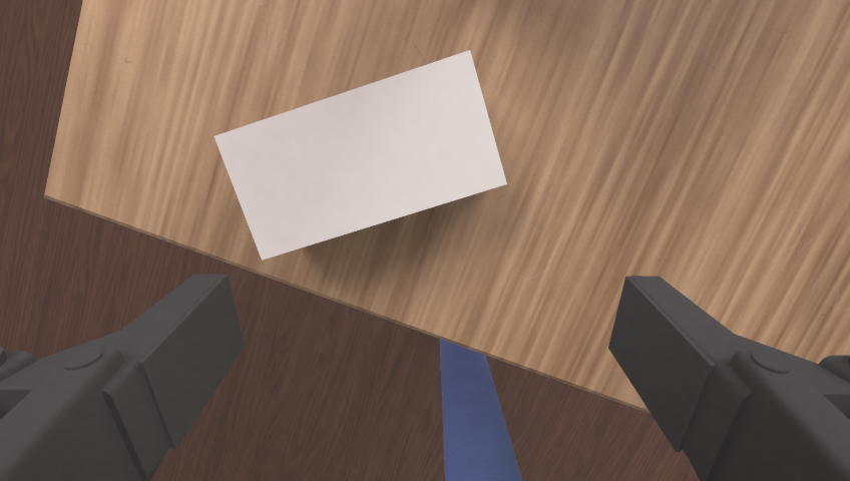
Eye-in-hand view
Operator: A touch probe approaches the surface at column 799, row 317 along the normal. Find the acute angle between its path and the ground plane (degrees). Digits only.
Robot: 90
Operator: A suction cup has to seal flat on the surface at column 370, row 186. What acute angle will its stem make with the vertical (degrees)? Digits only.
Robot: 0
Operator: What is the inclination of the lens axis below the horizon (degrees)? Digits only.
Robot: 81
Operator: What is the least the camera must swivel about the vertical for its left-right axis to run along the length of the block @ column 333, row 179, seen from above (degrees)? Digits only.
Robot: 17
